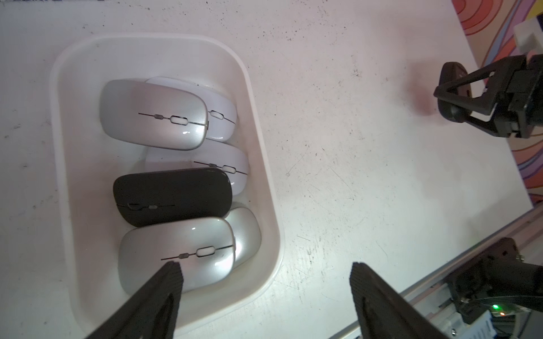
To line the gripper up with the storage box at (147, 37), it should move 11.8 centimetres to the left and 10.9 centimetres up.
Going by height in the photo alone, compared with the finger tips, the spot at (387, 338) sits lower.
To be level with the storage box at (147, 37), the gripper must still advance 14.9 centimetres.
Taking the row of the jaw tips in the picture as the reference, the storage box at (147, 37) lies above it.
